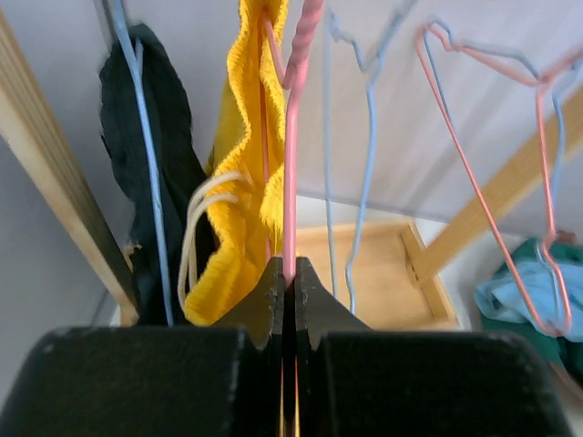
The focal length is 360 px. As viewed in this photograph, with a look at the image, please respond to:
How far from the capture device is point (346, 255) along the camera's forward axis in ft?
2.359

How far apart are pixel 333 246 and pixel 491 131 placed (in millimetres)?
355

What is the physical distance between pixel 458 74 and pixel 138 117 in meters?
0.456

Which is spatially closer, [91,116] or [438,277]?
[91,116]

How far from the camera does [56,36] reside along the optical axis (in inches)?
16.46

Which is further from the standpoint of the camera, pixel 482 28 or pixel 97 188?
pixel 97 188

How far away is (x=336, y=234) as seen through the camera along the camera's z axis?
720 millimetres

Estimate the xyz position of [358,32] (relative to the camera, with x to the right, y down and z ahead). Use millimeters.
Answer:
(91, -260, 491)

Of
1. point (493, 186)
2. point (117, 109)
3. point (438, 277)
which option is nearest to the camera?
point (117, 109)

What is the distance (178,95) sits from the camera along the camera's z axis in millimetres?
349

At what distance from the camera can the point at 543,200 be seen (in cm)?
73.1

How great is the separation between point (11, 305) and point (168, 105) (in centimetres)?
31.0

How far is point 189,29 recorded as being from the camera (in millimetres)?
520

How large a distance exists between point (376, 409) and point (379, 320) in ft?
2.180

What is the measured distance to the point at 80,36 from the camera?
1.526ft

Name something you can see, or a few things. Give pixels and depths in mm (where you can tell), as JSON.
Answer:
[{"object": "pink hanger", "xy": [291, 163]}, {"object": "blue hanger", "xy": [145, 115]}, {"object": "black shorts", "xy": [155, 136], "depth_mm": 322}]

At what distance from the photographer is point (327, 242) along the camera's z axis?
0.728 metres

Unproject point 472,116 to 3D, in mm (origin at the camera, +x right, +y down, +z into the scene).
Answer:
(299, -169, 584)
